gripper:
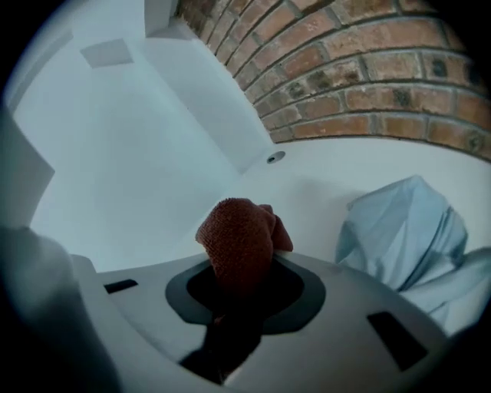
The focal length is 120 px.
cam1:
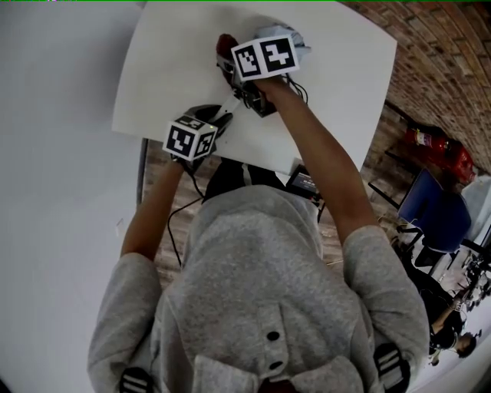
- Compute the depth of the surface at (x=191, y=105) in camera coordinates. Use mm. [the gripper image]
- 311 millimeters
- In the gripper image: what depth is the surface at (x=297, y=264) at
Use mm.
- 65 millimeters
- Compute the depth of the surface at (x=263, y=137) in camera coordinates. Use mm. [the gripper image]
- 455 millimeters
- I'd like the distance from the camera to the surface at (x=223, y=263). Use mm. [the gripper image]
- 65 millimeters
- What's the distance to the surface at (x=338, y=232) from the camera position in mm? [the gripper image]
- 136 millimeters
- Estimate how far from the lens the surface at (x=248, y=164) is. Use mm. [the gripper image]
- 455 millimeters
